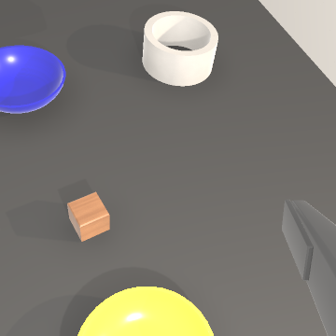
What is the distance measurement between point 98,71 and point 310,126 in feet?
0.917

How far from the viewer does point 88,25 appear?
61.7cm

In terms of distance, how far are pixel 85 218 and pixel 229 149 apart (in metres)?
0.193

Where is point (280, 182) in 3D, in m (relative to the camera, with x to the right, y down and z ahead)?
(0.126, 0.016, 0.474)

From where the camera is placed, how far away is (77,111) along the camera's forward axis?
1.674 ft

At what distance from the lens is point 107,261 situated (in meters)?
0.397

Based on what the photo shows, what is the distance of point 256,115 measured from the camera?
538mm

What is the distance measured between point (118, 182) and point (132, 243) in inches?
2.86

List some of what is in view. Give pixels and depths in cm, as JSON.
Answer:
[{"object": "bowl", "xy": [16, 78], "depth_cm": 52.8}, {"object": "cube", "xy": [88, 215], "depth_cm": 39.2}]

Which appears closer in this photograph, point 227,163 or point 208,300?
point 208,300

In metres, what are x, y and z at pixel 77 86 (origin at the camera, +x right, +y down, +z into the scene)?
(-0.111, -0.101, 0.537)

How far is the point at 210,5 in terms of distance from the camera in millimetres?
685

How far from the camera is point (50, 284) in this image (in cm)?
37.9

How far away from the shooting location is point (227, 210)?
17.50 inches

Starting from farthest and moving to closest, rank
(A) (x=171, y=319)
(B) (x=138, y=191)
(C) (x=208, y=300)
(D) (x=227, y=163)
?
(D) (x=227, y=163)
(B) (x=138, y=191)
(C) (x=208, y=300)
(A) (x=171, y=319)

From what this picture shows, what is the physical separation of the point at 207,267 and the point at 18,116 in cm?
27.4

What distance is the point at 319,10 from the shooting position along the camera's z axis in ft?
6.461

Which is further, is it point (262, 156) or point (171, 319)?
point (262, 156)
